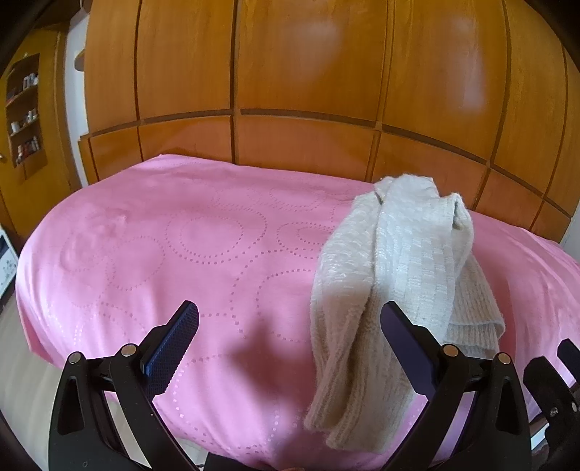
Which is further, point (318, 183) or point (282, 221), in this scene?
point (318, 183)

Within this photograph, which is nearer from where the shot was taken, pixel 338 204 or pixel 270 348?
pixel 270 348

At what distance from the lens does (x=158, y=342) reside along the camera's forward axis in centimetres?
7.0

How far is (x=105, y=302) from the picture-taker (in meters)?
0.204

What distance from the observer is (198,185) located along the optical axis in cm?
38.0

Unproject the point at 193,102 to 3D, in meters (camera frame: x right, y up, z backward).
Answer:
(-0.213, 0.317, -0.402)

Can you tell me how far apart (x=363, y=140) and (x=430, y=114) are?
0.555 ft

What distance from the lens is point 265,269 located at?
0.862 feet

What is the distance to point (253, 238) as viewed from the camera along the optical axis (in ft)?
0.974

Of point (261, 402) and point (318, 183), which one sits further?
point (318, 183)

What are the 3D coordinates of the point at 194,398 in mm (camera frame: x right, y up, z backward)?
(-80, -135, -146)

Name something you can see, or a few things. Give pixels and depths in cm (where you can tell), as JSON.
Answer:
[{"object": "pink bedspread", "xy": [181, 253], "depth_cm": 27.2}, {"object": "cream knitted garment", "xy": [394, 275]}, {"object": "wooden panelled wardrobe", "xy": [308, 90], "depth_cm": 36.4}]

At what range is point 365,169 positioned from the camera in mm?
464

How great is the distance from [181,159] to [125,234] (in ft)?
0.877

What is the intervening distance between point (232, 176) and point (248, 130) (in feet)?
0.416

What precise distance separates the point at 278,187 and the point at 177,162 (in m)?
0.275

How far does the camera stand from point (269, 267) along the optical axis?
0.867 ft

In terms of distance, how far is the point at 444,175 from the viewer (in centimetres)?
42.6
